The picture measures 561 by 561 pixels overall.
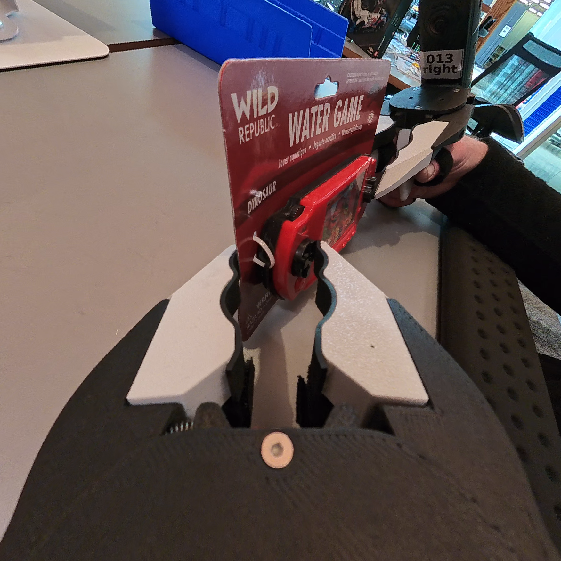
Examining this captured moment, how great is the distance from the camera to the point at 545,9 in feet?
13.288

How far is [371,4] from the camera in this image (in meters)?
1.280

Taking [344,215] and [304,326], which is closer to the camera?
[344,215]

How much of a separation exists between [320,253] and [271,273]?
31 millimetres

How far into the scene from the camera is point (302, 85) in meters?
0.112

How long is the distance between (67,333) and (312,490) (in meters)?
0.165

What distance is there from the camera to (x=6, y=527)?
109 millimetres

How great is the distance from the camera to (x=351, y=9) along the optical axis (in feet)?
4.542

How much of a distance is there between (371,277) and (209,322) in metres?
0.213

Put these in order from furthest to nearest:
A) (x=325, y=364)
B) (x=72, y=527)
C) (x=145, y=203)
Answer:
(x=145, y=203), (x=325, y=364), (x=72, y=527)

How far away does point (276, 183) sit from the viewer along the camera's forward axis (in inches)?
4.85

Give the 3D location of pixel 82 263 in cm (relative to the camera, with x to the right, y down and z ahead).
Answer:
(-13.4, -1.2, 17.4)

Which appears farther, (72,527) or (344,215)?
(344,215)

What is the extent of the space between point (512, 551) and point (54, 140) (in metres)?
0.337

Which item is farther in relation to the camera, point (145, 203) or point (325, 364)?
point (145, 203)

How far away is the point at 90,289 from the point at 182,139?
0.659 feet

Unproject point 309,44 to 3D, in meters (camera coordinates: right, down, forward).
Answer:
(0.041, -0.329, 0.345)

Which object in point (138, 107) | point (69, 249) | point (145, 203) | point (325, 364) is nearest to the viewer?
point (325, 364)

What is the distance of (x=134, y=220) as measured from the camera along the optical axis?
0.205 meters

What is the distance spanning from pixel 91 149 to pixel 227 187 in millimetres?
124

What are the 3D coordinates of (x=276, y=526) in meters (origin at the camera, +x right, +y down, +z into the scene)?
(-0.001, 0.038, 0.042)

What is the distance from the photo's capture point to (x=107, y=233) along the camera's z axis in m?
0.191

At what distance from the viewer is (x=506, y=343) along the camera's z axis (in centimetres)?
24.0
